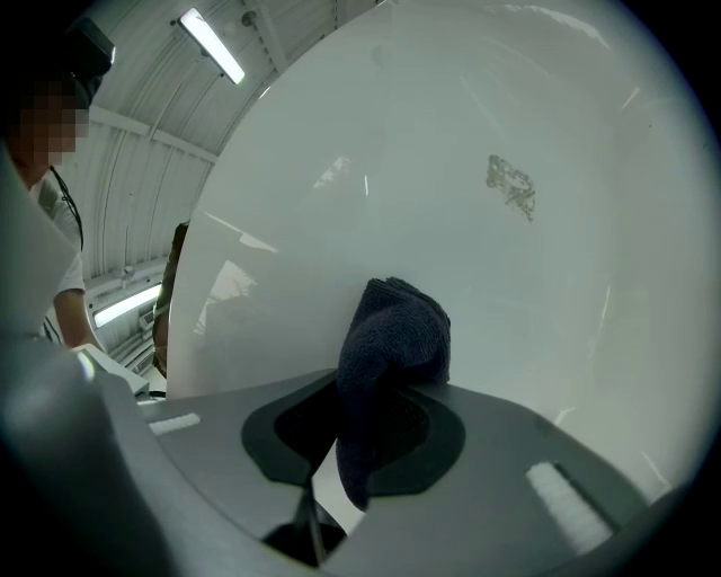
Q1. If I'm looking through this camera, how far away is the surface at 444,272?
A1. 0.125 metres

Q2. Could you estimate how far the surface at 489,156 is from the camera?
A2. 0.108 metres

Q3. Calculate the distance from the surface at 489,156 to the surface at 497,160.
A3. 0.009 metres

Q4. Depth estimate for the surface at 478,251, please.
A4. 0.122 metres

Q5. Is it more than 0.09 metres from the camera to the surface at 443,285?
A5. Yes

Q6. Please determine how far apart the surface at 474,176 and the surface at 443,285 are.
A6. 0.099 metres

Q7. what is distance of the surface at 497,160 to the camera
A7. 0.108 metres

